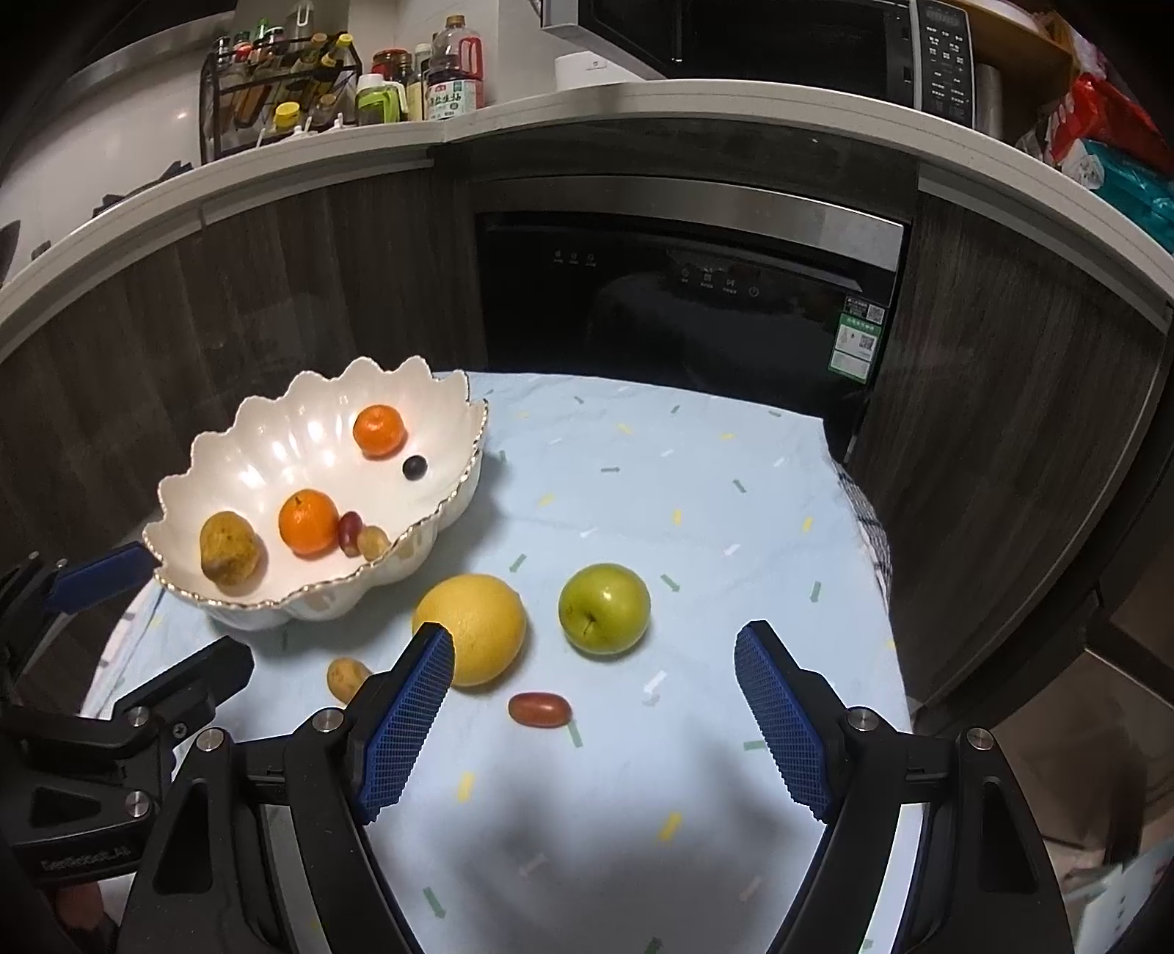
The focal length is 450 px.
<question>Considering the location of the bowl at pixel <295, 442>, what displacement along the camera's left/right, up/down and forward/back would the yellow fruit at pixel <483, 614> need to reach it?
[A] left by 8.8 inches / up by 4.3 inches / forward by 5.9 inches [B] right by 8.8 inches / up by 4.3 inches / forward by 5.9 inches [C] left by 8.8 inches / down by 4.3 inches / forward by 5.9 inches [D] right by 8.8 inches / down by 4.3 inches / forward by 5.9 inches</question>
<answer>A</answer>
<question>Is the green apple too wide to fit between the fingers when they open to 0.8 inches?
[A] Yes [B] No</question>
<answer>A</answer>
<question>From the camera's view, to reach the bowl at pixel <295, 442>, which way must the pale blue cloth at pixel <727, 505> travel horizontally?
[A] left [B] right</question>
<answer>A</answer>
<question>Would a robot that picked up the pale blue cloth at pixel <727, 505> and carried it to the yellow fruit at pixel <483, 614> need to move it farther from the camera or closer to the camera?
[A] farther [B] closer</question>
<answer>B</answer>
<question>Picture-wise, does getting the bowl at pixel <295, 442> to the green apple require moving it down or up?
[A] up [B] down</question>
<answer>B</answer>
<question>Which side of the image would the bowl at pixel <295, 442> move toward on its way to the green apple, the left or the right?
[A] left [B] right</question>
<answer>B</answer>
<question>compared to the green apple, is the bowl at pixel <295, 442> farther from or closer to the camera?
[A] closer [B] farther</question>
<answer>B</answer>
